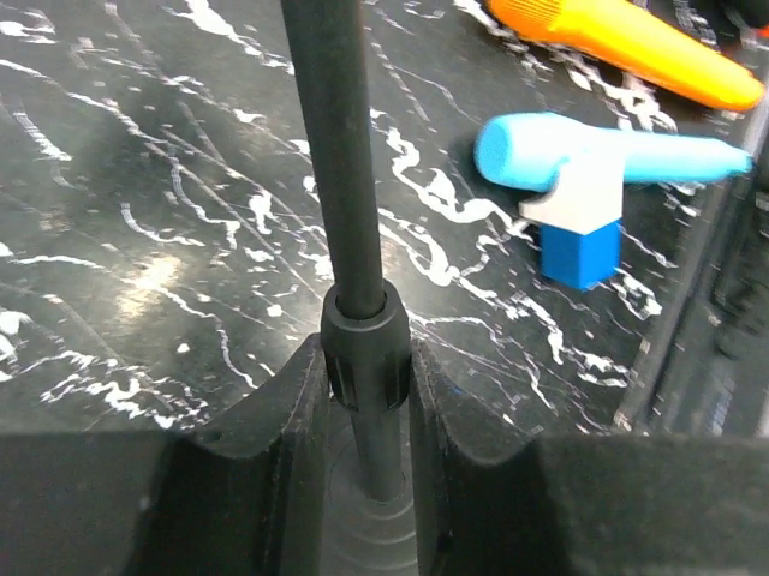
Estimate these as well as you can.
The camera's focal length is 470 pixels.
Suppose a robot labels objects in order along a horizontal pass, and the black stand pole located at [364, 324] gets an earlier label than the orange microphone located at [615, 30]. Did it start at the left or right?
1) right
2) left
2)
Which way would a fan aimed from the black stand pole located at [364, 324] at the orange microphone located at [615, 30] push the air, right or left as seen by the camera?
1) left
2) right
2)
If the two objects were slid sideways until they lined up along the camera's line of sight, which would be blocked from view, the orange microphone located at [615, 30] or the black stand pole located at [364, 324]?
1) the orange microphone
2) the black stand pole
1)
